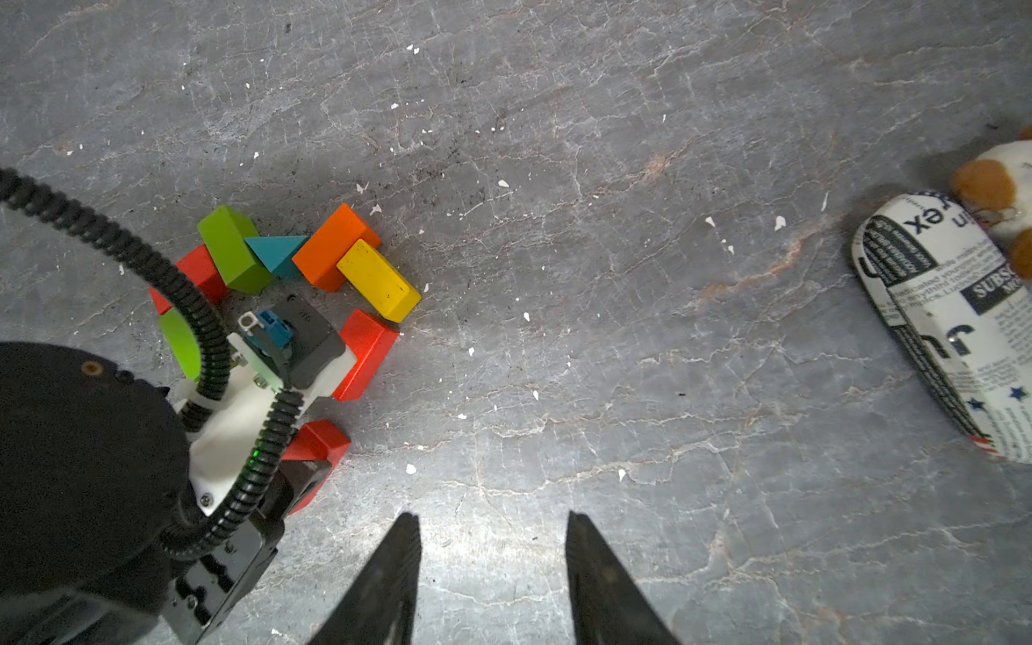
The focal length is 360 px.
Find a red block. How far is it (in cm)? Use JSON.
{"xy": [367, 334], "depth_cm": 26.8}
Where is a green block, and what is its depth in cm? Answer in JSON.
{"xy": [223, 229], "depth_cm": 29.5}
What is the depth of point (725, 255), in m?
0.269
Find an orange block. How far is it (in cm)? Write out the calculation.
Location: (345, 229)
Endpoints: (308, 280), (364, 222)
Size in the image = √((364 - 308)² + (280 - 222)²) = 81 px
Real size ≈ 6.0 cm
Depth = focal length · real size / size in the image = 360 · 6.0 / 81 = 26.7 cm
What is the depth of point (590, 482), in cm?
26.3
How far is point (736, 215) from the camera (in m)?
0.271
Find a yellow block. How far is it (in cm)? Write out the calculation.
Location: (378, 280)
Endpoints: (348, 252), (409, 312)
Size in the image = √((409 - 348)² + (312 - 252)²) = 86 px
Real size ≈ 6.4 cm
Depth = focal length · real size / size in the image = 360 · 6.4 / 86 = 26.8 cm
